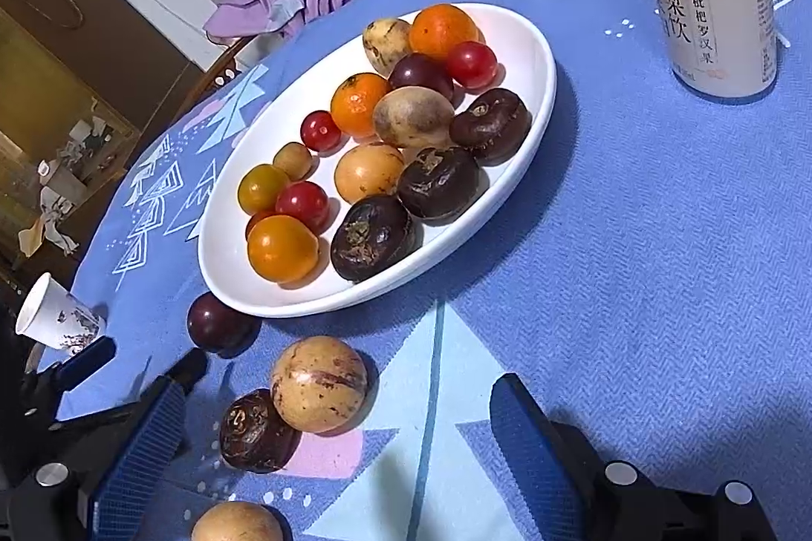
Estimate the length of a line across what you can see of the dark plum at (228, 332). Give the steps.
Real size: about 4.5 cm
Edges: (187, 311), (251, 345)
Apparent size = sqrt((251 - 187)^2 + (345 - 311)^2) = 72 px
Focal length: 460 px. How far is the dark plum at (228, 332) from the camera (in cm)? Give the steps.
Distance from the camera = focal length * real size / apparent size = 460 * 4.5 / 72 = 28.8 cm
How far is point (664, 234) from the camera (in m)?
0.152
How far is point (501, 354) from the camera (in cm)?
17.4
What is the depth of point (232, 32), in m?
1.070
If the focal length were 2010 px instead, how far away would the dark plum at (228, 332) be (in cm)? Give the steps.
Distance from the camera = focal length * real size / apparent size = 2010 * 4.5 / 72 = 125.6 cm
